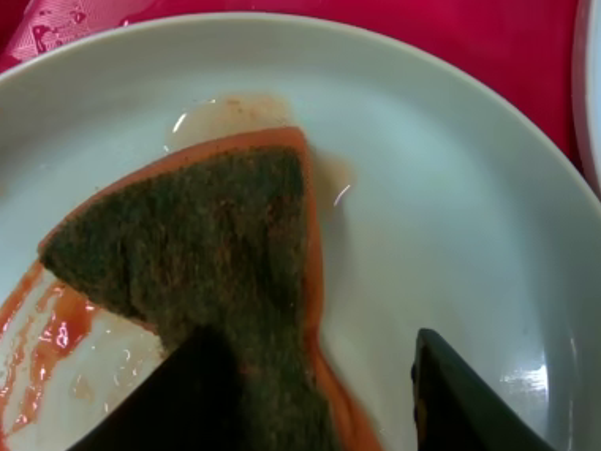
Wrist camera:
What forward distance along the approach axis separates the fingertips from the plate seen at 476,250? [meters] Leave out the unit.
0.036

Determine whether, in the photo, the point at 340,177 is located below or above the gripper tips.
above

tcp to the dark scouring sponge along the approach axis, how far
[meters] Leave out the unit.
0.020

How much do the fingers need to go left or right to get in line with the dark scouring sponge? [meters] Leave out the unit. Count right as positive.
-0.026

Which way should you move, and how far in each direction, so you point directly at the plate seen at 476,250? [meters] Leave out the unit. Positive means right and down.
[0.040, 0.000]

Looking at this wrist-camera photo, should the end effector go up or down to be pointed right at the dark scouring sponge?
up

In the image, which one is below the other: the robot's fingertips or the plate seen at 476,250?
the robot's fingertips

